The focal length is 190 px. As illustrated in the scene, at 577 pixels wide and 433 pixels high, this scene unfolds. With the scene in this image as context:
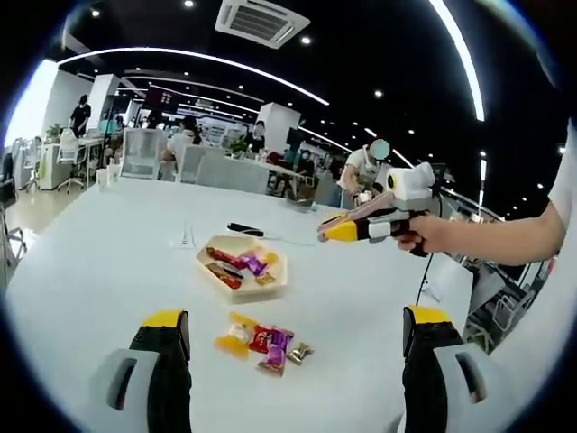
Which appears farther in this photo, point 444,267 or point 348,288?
point 444,267

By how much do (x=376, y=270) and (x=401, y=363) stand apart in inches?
19.25

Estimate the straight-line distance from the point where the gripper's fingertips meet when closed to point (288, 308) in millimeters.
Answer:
304

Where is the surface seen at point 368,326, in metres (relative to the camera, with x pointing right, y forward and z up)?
(0.182, 0.388, -0.252)

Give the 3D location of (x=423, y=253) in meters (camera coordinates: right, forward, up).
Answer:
(0.229, 0.276, -0.055)

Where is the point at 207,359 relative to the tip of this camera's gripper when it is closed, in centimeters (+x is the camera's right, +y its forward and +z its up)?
(-12.6, 8.6, -15.6)

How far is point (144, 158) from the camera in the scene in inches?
55.48

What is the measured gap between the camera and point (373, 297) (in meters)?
0.526

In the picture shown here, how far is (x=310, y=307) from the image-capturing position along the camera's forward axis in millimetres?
418

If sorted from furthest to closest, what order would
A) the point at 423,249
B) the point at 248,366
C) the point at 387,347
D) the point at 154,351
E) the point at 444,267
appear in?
1. the point at 444,267
2. the point at 387,347
3. the point at 423,249
4. the point at 248,366
5. the point at 154,351

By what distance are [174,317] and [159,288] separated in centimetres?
31.6

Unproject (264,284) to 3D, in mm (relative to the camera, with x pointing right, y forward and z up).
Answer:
(-67, 427, -146)

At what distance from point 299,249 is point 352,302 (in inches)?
12.53

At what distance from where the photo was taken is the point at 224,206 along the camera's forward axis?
0.983m

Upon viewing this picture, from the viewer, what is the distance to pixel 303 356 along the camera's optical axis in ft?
0.888

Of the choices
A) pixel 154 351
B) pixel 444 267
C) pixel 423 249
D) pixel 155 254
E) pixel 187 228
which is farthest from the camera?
pixel 444 267

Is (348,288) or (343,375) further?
(348,288)

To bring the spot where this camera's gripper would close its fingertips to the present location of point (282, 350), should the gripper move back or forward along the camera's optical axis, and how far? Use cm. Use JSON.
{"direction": "forward", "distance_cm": 14.2}

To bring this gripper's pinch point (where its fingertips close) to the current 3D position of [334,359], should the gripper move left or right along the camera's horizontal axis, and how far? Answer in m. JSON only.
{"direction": "right", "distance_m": 0.079}

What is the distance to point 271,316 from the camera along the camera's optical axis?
0.354m

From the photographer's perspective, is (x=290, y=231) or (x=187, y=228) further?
(x=290, y=231)

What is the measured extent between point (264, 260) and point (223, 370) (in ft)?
1.081

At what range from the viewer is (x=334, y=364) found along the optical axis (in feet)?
0.865

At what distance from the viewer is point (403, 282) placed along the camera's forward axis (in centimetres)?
67.7

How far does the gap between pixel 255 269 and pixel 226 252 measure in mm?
114

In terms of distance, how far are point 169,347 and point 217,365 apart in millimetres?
226

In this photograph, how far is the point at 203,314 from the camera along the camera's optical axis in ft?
0.972
